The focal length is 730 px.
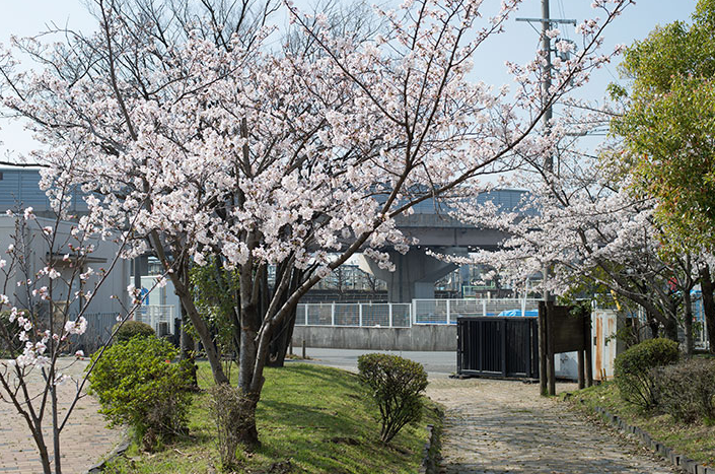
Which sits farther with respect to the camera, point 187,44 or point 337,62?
point 187,44

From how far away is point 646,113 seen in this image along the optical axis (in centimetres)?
877

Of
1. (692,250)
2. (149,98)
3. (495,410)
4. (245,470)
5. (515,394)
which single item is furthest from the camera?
(515,394)

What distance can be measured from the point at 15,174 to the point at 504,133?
2928 cm

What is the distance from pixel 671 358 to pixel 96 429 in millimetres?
8491

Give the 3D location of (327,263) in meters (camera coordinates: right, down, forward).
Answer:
(-0.30, 0.26, 7.31)

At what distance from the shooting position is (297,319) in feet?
119

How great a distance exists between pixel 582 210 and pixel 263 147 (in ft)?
21.5

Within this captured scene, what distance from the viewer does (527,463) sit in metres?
8.87

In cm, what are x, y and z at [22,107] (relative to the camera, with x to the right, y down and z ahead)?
(-455, -176, 994)

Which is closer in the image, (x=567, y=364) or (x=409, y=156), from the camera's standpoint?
(x=409, y=156)

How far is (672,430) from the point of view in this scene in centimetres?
961

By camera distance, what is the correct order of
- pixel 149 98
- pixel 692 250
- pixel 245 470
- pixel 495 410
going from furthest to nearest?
pixel 495 410
pixel 149 98
pixel 692 250
pixel 245 470

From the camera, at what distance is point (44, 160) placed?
33.4ft

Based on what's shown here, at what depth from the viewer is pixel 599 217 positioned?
13778mm

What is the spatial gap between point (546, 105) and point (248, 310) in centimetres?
374

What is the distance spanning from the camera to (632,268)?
15111mm

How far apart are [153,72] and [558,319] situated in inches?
377

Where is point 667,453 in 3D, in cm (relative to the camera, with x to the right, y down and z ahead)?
(369, 257, 878)

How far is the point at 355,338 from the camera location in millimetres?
34600

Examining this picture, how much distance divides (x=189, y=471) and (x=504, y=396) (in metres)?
10.6

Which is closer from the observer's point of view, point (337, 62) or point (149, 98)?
point (337, 62)

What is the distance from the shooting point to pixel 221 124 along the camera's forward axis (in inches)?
339
